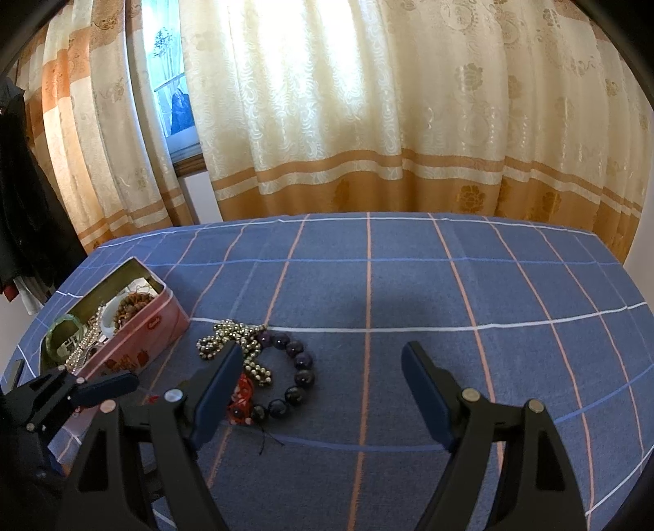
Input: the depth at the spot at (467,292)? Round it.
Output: Approximately 21 centimeters.
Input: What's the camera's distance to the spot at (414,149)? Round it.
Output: I'd estimate 56 centimeters.
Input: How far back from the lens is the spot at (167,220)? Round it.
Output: About 73 centimeters from the camera.
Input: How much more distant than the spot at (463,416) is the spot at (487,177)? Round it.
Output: by 45 centimeters
